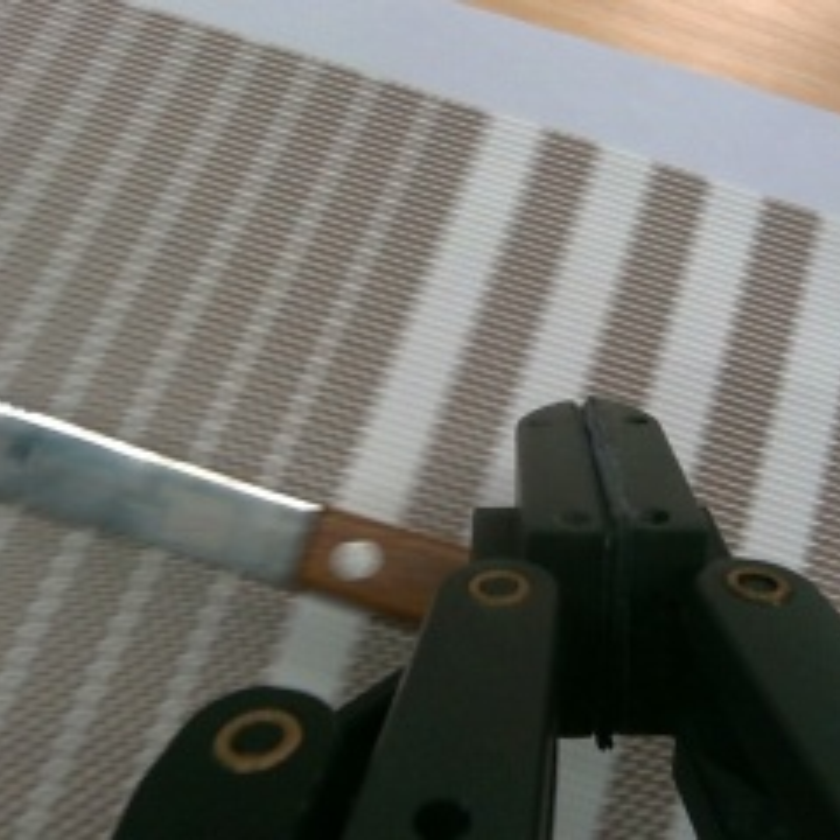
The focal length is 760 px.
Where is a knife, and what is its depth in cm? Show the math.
Location: (103, 477)
Edge pixels: (94, 529), (122, 443)
Size in the image = sqrt((122 - 94)^2 + (529 - 443)^2) = 90 px
True size ≈ 1.5 cm
Distance = focal length * true size / size in the image = 760 * 1.5 / 90 = 12.7 cm
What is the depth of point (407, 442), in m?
0.134
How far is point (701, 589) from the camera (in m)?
0.072
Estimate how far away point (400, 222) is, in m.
0.146
